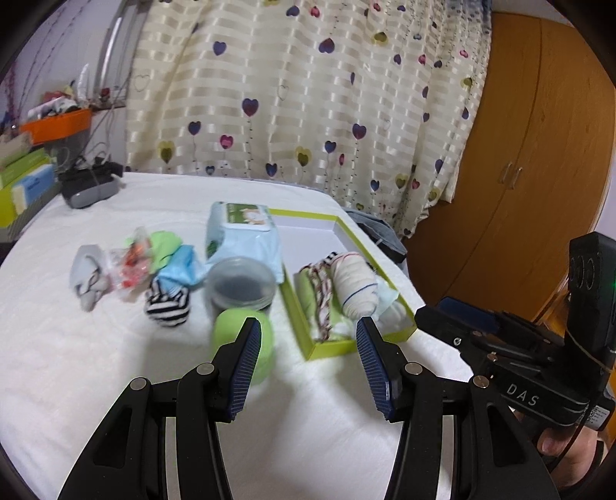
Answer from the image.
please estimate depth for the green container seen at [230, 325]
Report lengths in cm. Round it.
18 cm.

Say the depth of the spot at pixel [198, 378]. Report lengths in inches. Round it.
Roughly 3 in from the viewpoint.

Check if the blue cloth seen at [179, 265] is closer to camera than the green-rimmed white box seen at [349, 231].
yes

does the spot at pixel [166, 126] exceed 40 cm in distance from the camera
yes

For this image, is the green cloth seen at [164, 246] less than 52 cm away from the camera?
yes

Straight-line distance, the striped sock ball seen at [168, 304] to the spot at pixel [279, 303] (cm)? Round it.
Approximately 13 cm.

